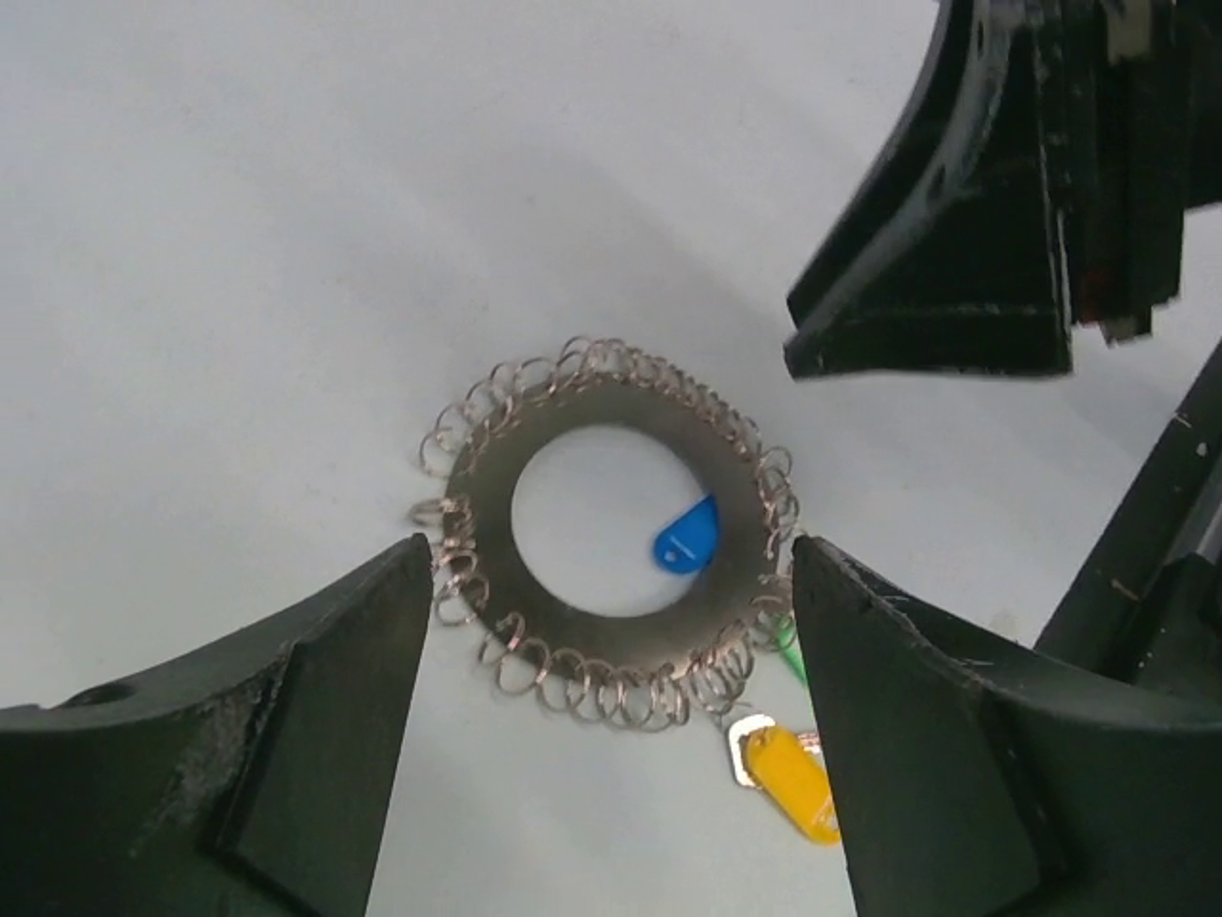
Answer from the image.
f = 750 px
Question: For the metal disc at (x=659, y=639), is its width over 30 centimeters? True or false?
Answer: false

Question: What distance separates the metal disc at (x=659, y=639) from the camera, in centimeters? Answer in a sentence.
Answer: Measured from the camera, the metal disc at (x=659, y=639) is 29.4 centimeters away.

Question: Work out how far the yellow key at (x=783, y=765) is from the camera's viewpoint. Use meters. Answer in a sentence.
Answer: Looking through the camera, the yellow key at (x=783, y=765) is about 0.279 meters away.

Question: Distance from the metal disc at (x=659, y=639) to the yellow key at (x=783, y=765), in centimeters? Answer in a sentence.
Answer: The Euclidean distance from the yellow key at (x=783, y=765) to the metal disc at (x=659, y=639) measures 6.5 centimeters.

